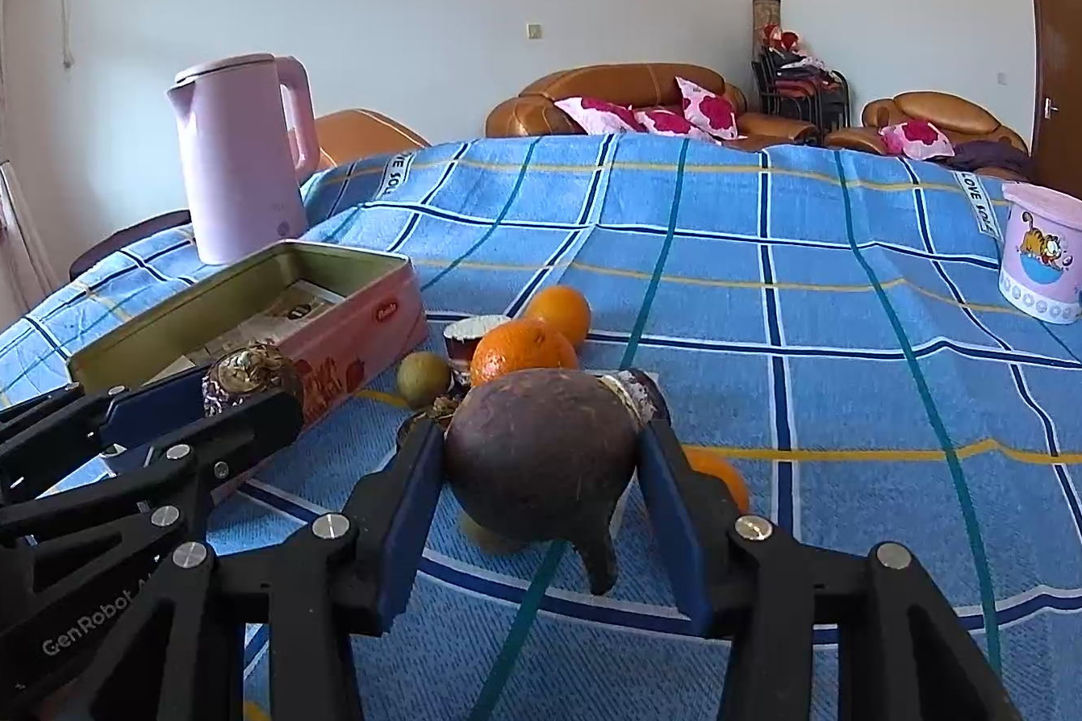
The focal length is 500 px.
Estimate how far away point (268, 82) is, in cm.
43.0
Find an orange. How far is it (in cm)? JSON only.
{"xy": [524, 342], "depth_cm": 19.8}
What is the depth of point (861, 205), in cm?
36.4
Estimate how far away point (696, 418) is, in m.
0.204
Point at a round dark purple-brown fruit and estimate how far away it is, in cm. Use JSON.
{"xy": [542, 447], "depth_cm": 10.6}
